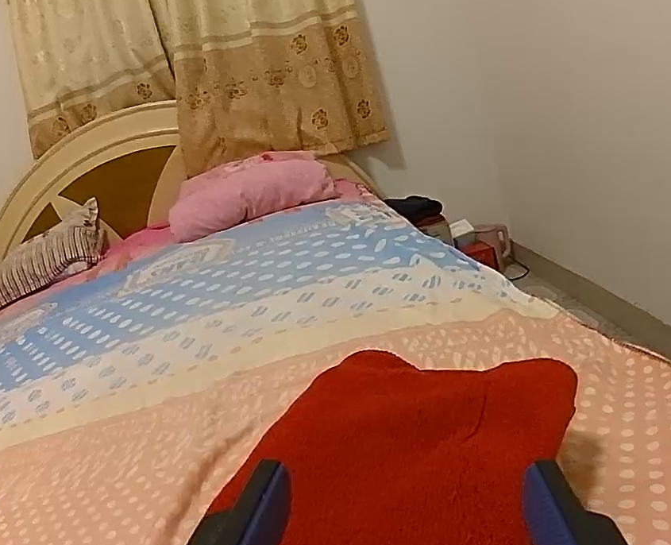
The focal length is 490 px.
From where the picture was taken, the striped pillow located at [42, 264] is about 171 cm away.
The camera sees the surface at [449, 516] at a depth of 23 cm.
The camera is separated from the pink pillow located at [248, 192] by 157 cm.
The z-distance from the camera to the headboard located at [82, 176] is 192 cm.
